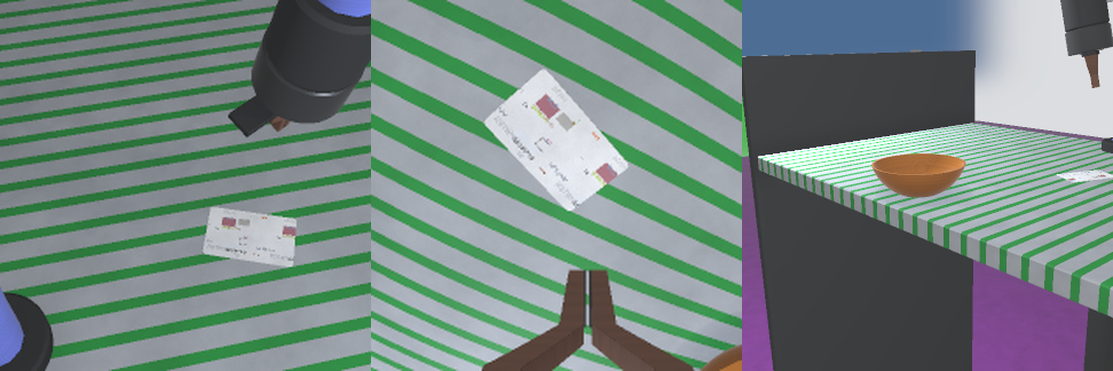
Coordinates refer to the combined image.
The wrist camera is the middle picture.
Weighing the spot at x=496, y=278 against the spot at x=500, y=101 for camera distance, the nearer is the spot at x=500, y=101.
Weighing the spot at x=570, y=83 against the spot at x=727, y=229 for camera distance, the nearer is the spot at x=570, y=83.
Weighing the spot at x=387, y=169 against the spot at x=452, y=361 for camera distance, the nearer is the spot at x=387, y=169.
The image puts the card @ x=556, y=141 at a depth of 261 millimeters.
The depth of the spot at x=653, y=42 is 231 millimeters.
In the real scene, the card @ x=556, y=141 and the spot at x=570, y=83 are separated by 39 millimeters, point to point.
